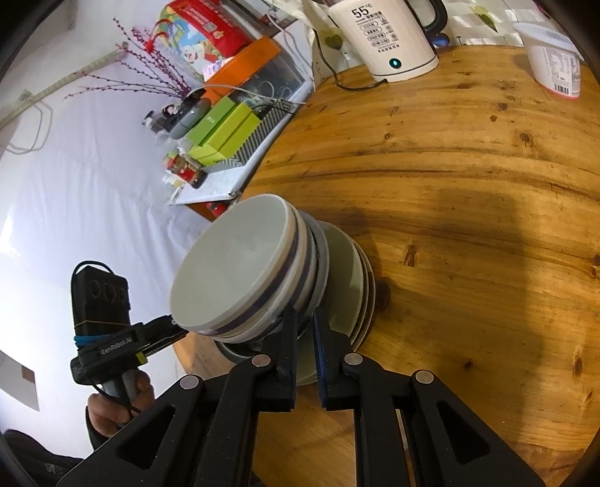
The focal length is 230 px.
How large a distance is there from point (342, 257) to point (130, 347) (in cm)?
17.9

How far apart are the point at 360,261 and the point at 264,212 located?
0.252 ft

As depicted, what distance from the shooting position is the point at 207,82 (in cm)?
50.1

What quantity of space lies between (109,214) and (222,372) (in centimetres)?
103.0

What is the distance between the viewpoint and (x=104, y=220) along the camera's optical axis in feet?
2.574

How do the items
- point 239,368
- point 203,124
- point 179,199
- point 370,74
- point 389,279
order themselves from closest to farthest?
point 239,368, point 389,279, point 370,74, point 203,124, point 179,199

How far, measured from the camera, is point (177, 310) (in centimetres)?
14.4

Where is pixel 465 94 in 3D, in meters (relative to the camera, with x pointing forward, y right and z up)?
(0.189, 0.219, 0.212)

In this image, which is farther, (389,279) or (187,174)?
(187,174)

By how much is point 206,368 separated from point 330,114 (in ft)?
1.509

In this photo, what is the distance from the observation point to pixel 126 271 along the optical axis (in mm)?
898

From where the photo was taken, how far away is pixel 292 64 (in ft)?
1.823

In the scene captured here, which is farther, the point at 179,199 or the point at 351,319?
the point at 179,199

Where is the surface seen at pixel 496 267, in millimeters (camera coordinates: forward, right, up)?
(119, 139, -9)

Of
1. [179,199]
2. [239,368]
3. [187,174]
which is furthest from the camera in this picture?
[179,199]

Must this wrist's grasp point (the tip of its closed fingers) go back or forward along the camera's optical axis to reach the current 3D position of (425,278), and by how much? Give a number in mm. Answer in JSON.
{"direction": "forward", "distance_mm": 24}

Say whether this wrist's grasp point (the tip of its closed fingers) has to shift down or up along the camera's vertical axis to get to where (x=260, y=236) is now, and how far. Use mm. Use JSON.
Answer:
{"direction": "up", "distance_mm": 50}

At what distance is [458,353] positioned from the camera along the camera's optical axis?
0.376 feet

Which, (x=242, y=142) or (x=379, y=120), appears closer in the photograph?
(x=379, y=120)

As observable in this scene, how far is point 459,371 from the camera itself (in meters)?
0.108

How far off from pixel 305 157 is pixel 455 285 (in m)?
0.286

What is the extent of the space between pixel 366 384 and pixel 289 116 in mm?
633

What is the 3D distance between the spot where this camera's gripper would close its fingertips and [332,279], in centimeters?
4.3

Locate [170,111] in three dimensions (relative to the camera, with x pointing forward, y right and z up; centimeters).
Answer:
(48.7, -36.8, 40.7)

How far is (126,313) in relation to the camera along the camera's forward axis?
0.210 m

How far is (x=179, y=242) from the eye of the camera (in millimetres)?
1077

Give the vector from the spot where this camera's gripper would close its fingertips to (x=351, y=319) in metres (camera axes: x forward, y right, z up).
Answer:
(0.014, 0.032, -0.006)
